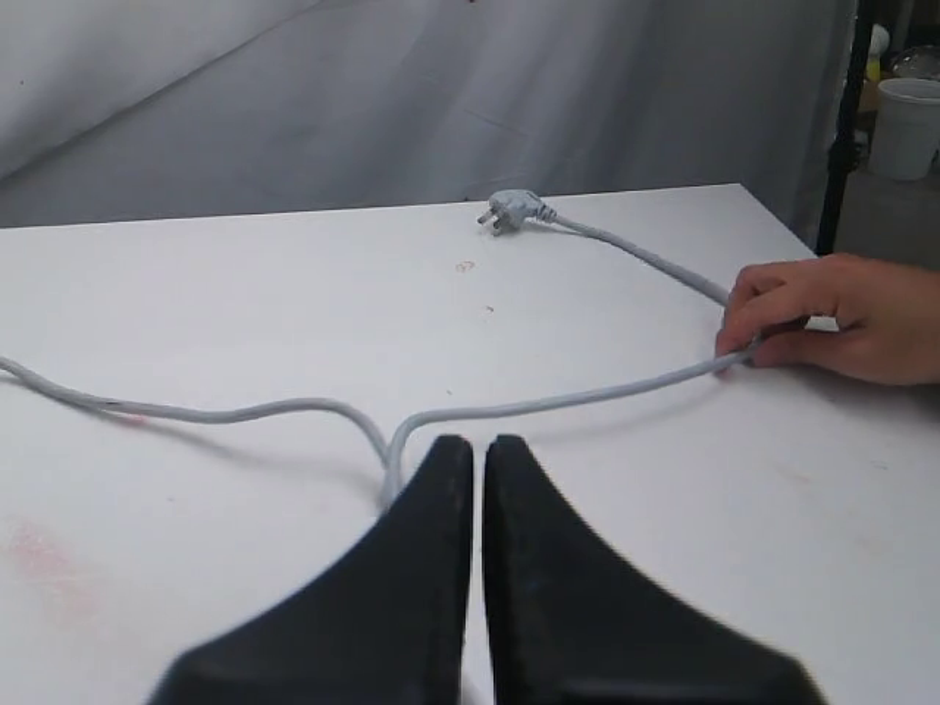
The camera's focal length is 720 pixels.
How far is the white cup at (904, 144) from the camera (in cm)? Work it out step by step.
True size ≈ 32.9 cm
Opposite edges: (900, 180), (914, 78)
Apparent size = √((914 - 900)² + (180 - 78)²) = 103 px
Depth = focal length · true size / apparent size = 720 · 32.9 / 103 = 230.0 cm
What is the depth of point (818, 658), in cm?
28.7
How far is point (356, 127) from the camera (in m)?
0.96
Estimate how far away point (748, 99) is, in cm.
93.4
